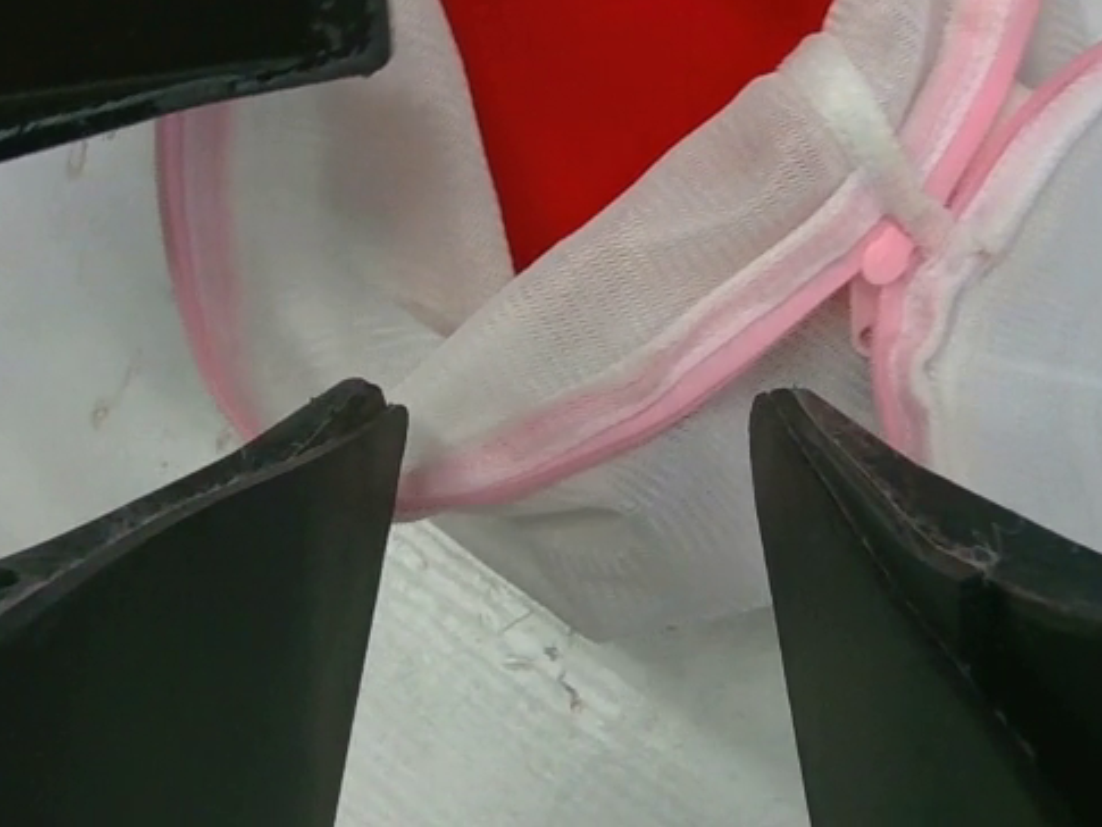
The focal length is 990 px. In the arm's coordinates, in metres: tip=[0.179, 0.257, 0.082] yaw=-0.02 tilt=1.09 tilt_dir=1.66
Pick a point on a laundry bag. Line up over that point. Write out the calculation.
Laundry bag: pixel (700, 178)
Going straight down, the gripper lands at: (580, 409)
Gap right in the picture ≈ 0.018 m
Gap up in the picture ≈ 0.041 m
Picture right, in the arm's axes = (cos(yaw), sin(yaw)) = (cos(-0.02), sin(-0.02)) = (1.000, -0.020)
Picture up, in the arm's axes = (-sin(yaw), cos(yaw)) = (0.020, 1.000)
Move = gap right · picture right + gap up · picture up = 0.018 · (1.000, -0.020) + 0.041 · (0.020, 1.000) = (0.019, 0.041) m
Target = tip + move = (0.179, 0.257) + (0.019, 0.041) = (0.198, 0.298) m
Distance to move = √(0.019² + 0.041²) = 0.045 m
Already lined up (within 0.02 m)? 0.045 ≥ 0.02, so no
